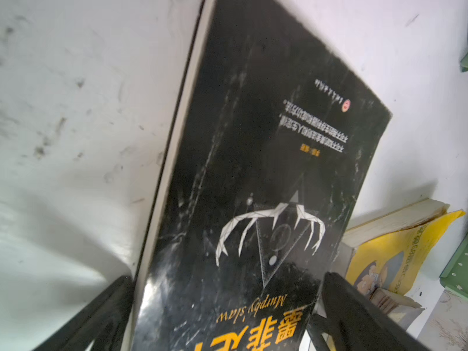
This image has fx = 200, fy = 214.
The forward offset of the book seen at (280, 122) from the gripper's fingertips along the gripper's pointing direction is 0.034 m.
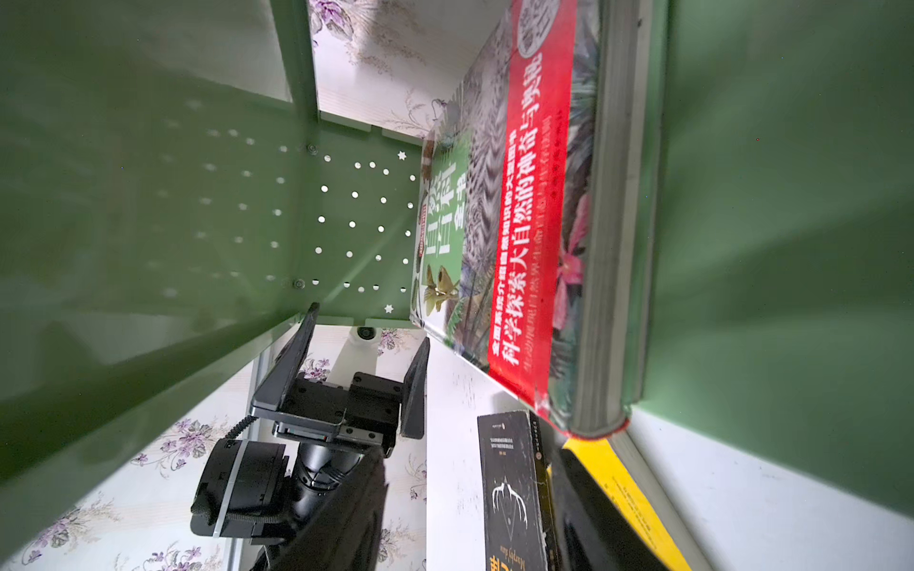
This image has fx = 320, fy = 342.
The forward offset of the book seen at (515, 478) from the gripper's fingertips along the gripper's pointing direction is 0.162 m.
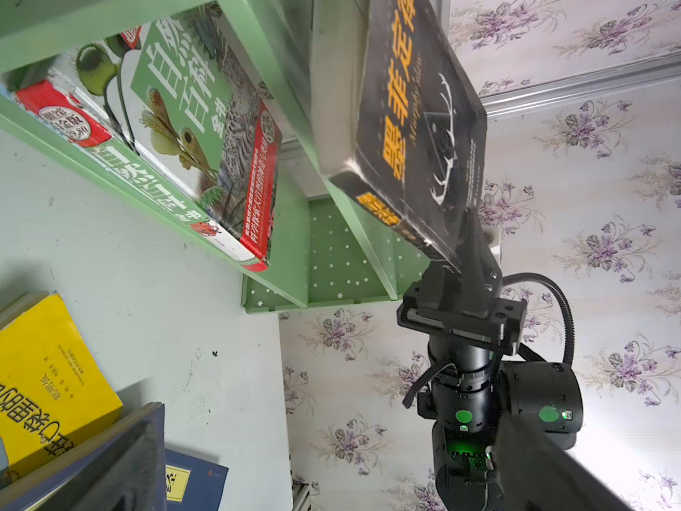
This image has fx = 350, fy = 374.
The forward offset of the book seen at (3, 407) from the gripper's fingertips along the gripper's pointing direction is 0.114 m.
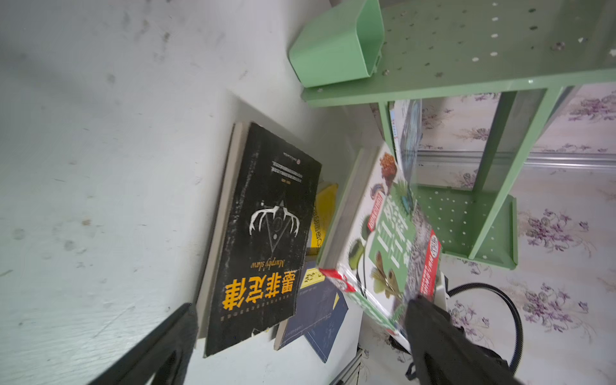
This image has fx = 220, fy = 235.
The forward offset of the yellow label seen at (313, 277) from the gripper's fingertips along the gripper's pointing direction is 0.200 m.
